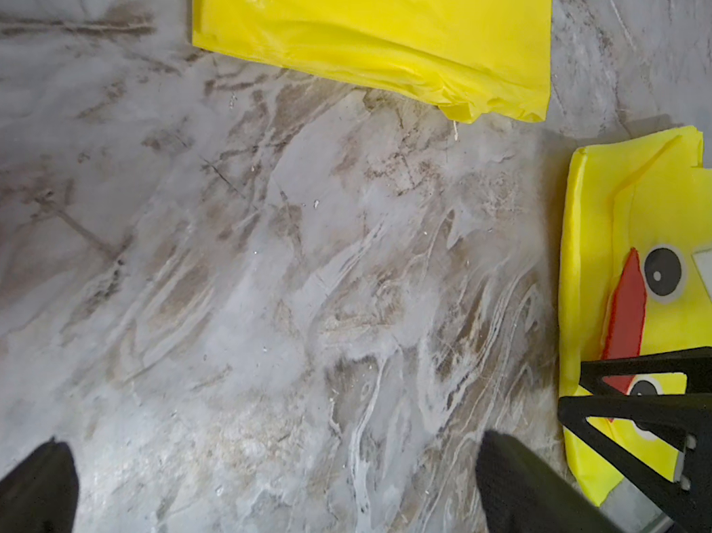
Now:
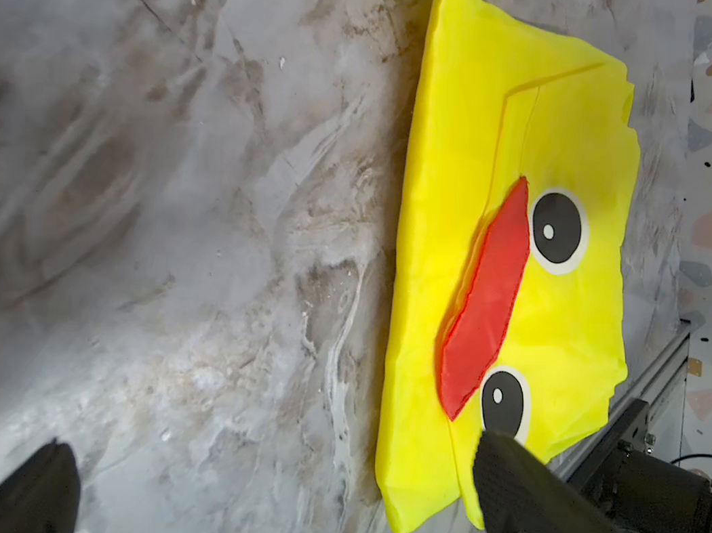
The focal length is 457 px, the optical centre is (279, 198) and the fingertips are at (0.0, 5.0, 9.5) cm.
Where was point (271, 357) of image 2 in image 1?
[303, 434]
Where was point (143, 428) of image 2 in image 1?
[203, 483]
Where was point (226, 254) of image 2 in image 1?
[269, 350]
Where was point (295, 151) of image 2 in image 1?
[326, 269]
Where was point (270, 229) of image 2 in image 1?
[304, 331]
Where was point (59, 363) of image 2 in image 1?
[149, 427]
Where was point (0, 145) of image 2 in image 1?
[125, 275]
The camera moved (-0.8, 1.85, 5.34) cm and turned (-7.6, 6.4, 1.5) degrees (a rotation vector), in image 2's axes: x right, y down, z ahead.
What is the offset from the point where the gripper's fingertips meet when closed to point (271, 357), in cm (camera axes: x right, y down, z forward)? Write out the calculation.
In image 1: (303, 434)
Lens distortion: small, but non-square pixels can throw off triangulation
Depth by eye ≈ 16.4 cm
Right of the camera ≈ -0.3 cm
Down from the camera ≈ 5.4 cm
From the fingertips = (right, down, depth) - fingertips = (-0.3, 5.4, 16.4) - (0.0, 5.0, 9.5) = (-0.3, 0.4, 6.9) cm
Between the fingers? no
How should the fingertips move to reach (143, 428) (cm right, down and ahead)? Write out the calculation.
In image 1: (203, 483)
Lens distortion: small
With the camera's turn undone = (203, 483) rotated by (7.6, -6.4, -1.5) degrees = (163, 413)
Parallax in x = 163 - 143 = 20 px
Pixels from centre = 163 - 279 = -116 px
Depth = (focal length × move right - pixels from centre × move ahead) / parallax = (457 × (-0.8) - (-116) × 5.34) / 20 = (-365.6 - (-619.44)) / 20 = 253.84 / 20 = 12.7 cm
Right of the camera ≈ -3.8 cm
Down from the camera ≈ 6.0 cm
From the fingertips = (right, down, depth) - fingertips = (-3.8, 6.0, 12.7) - (0.0, 5.0, 9.5) = (-3.8, 1.0, 3.2) cm
Between the fingers? no
